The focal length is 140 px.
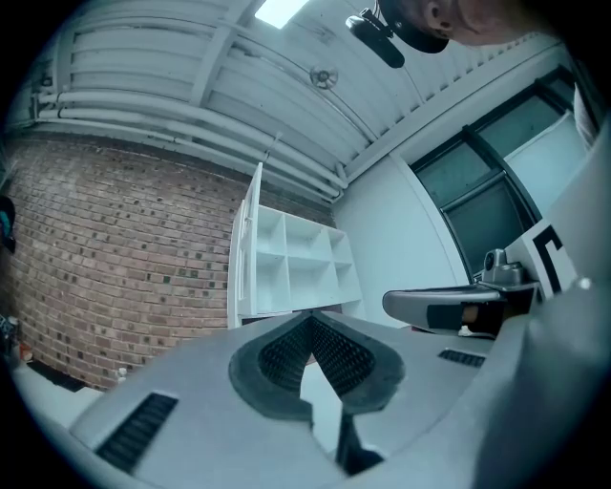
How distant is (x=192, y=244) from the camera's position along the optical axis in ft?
2.524

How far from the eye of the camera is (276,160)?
1167 mm

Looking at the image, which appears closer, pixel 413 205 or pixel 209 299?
pixel 209 299

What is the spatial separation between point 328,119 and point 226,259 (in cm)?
156.3

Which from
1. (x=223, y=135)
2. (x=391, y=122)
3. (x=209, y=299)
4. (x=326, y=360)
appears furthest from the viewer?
(x=391, y=122)

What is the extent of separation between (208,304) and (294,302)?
0.559 meters

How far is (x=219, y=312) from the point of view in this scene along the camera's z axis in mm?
722

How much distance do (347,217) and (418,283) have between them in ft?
3.460

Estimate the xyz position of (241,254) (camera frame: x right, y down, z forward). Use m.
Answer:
(-0.312, 0.055, 0.646)

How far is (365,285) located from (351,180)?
125.7 cm

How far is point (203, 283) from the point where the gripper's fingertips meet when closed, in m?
0.899

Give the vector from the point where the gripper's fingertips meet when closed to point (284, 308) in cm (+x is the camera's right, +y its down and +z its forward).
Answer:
(-13.2, 30.3, 62.3)

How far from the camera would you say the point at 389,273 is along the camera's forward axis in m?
1.212

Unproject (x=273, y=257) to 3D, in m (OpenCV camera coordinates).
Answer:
(-0.193, 0.083, 0.817)

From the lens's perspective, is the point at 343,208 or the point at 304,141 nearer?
the point at 304,141

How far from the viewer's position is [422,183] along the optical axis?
4.430 feet

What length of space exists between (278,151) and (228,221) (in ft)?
2.315

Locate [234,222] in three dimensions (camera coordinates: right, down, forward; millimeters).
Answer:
(-519, -150, 962)

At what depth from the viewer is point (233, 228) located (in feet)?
3.089

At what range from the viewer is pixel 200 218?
857 mm

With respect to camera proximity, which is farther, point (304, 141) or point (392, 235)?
point (304, 141)

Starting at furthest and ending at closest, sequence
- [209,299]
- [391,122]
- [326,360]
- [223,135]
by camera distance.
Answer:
[391,122], [223,135], [209,299], [326,360]

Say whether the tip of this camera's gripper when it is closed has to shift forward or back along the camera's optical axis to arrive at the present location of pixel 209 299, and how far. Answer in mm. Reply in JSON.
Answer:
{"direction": "forward", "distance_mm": 608}

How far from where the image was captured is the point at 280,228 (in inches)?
37.25

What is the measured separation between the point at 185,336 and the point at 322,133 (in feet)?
6.531

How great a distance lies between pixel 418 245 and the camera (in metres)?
1.045

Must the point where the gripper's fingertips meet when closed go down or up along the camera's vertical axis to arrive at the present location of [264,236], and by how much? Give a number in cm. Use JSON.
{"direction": "up", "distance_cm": 10.3}
